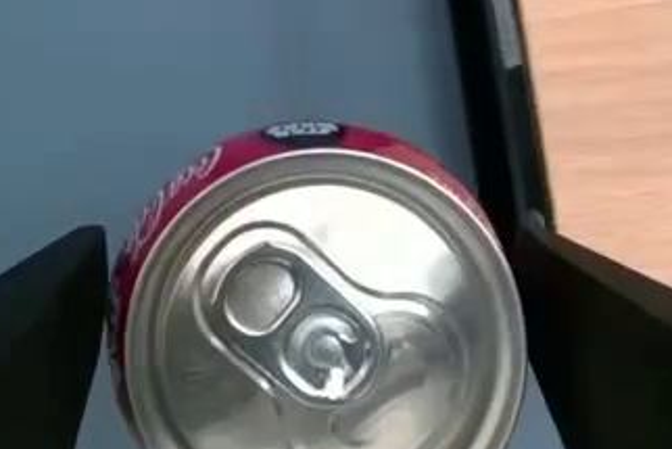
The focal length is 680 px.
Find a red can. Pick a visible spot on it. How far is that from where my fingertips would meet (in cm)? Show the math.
Where the fingertips would meet: at (317, 259), depth ≈ 10.9 cm
Red can: at (320, 368), depth ≈ 8.0 cm
Ahead = object depth − fingertip depth = 8.0 − 10.9 = -2.9 cm
Right of the fingertips ≈ -0.2 cm
Down from the fingertips ≈ 0.8 cm
Total distance = √(ahead² + right² + down²) = √((-2.9)² + (-0.2)² + 0.8²) = 3.0 cm
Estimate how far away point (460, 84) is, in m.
0.196
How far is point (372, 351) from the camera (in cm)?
8.1
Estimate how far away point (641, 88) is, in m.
0.153
